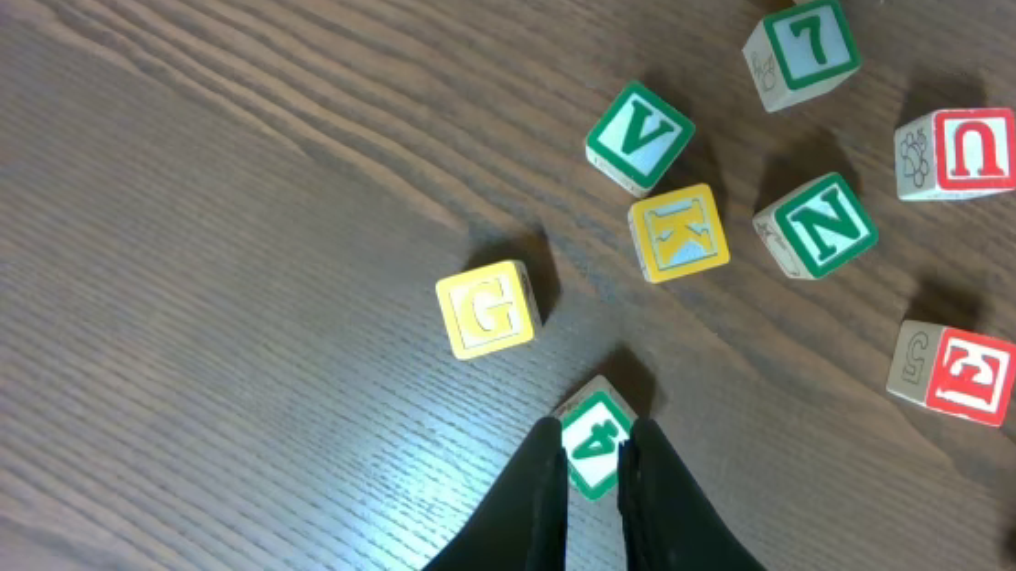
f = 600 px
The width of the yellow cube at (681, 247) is 31 mm.
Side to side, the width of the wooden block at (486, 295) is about 33 mm.
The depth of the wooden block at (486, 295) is 215 mm.
